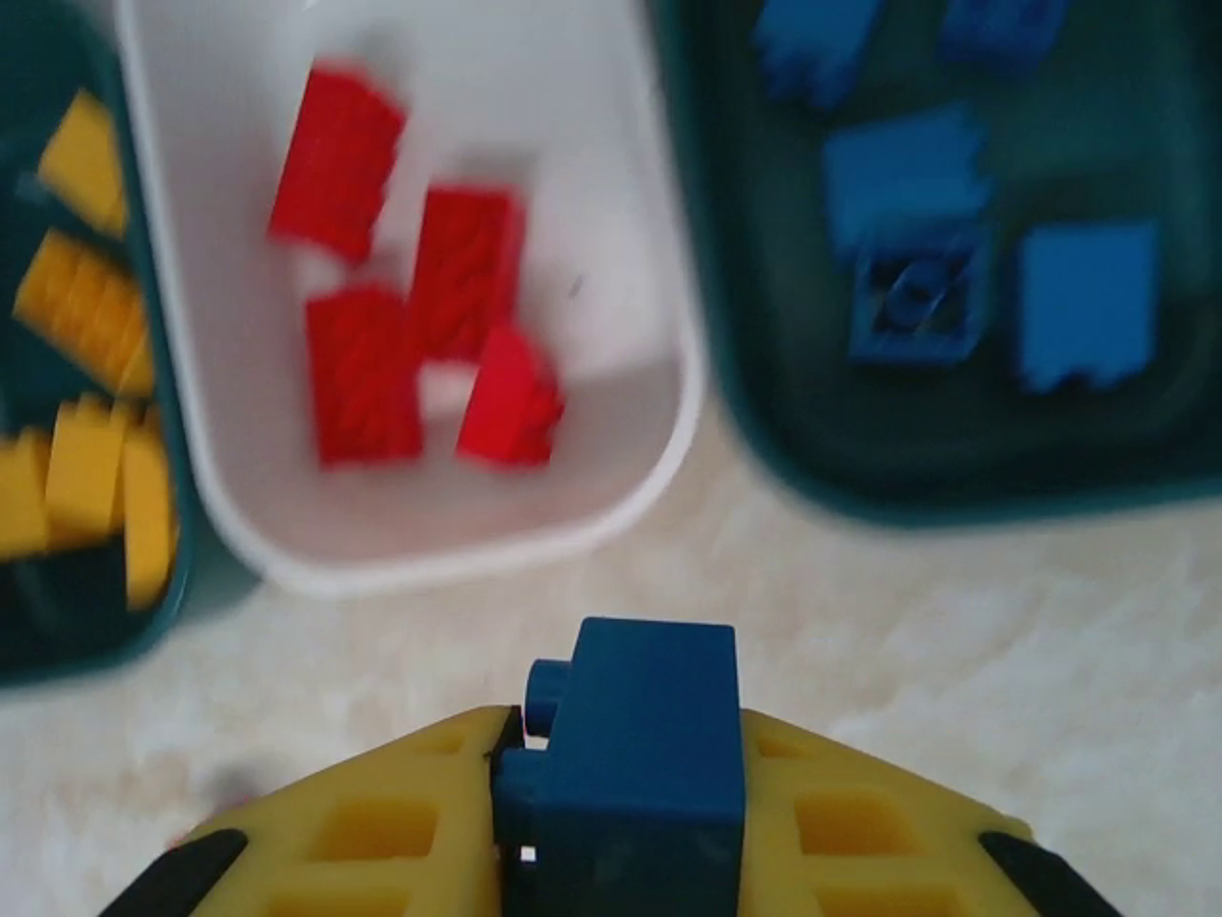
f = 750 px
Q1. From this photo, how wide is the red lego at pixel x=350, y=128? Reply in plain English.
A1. Just about 1.4 inches.

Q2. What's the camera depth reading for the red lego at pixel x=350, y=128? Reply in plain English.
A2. 10.3 inches, roughly.

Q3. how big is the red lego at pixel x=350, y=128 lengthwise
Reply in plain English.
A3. My estimate is 2.4 inches.

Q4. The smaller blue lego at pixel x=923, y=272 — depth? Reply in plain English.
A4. Around 8.2 inches.

